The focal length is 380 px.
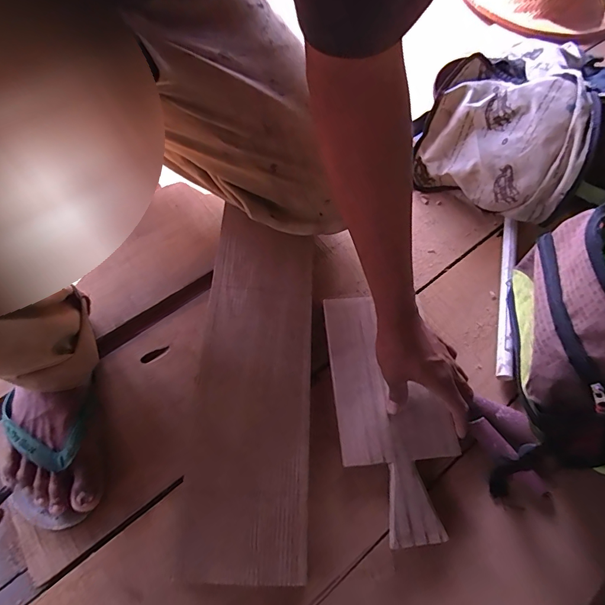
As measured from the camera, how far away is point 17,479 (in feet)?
1.32

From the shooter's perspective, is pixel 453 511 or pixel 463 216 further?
pixel 463 216

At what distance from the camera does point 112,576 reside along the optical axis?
398 mm

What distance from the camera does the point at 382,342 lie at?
433 millimetres

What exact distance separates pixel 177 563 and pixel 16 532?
18.2 centimetres

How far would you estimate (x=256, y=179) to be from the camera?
1.501 ft

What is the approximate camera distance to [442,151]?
0.60 m

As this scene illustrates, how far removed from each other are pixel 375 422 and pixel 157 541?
273 millimetres

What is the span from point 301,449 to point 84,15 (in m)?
0.47

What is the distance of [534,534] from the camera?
44.8 centimetres

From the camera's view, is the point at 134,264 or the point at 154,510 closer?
the point at 154,510

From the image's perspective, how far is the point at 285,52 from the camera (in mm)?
418

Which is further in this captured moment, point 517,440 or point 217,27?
point 517,440

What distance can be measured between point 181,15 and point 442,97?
38.9 centimetres

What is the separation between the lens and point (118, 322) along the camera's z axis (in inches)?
20.43

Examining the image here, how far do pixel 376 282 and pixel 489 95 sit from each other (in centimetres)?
35.3

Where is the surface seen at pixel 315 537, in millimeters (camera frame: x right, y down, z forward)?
(14, 265, 433)

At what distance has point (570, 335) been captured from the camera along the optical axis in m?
0.36

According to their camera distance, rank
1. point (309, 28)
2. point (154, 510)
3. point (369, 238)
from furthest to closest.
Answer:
point (154, 510) > point (369, 238) > point (309, 28)

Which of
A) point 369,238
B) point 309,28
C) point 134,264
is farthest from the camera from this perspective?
point 134,264

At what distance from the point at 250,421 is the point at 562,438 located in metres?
0.33

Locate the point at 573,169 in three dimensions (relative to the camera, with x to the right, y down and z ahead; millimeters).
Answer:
(342, -168, 479)

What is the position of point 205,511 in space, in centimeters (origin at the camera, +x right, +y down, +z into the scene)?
(-10.4, 22.3, 40.9)
